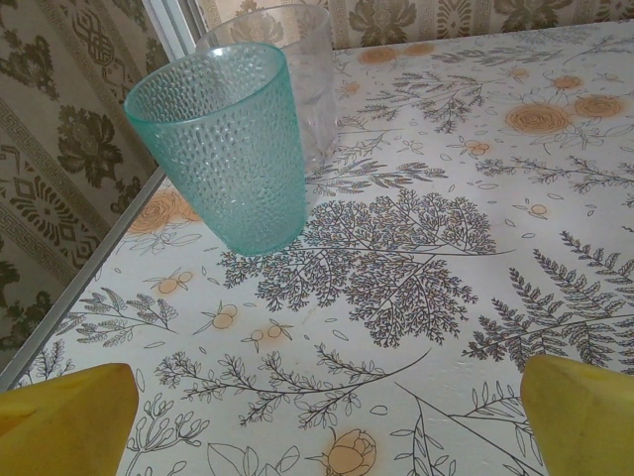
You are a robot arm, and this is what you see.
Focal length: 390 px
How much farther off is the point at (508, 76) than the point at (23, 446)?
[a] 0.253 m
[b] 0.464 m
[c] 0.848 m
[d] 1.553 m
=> a
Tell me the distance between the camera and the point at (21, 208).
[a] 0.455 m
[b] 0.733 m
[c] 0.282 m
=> c
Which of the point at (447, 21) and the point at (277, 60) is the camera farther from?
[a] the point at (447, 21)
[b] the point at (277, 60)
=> a
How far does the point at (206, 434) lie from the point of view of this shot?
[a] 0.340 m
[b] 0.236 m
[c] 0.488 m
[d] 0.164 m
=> d
